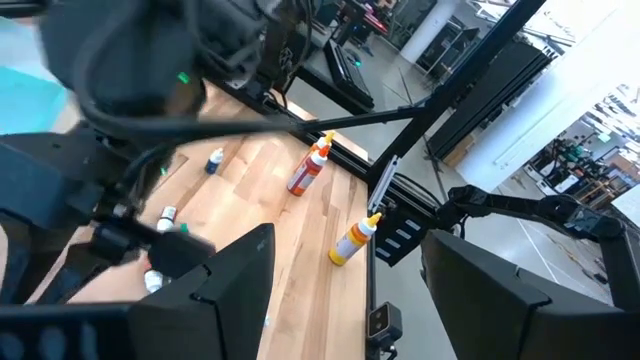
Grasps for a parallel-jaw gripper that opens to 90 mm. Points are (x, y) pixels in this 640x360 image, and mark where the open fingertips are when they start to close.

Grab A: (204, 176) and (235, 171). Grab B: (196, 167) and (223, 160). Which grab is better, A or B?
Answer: B

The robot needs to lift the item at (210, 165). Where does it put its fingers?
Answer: [[201, 159], [222, 171]]

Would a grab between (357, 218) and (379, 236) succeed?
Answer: Yes

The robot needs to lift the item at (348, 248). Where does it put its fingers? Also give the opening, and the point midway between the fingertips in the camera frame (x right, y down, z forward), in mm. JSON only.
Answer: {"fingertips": [[358, 210], [377, 239]], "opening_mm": 55, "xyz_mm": [70, 63, 508]}

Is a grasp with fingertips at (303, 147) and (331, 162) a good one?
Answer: Yes

